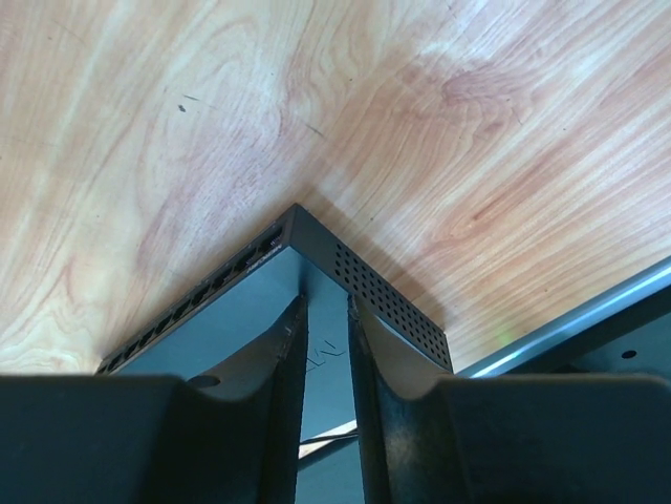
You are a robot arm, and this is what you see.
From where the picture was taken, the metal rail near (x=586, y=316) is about seven inches away.
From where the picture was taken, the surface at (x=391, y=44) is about five inches away.
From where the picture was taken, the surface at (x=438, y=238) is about six inches away.
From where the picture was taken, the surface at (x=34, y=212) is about six inches away.
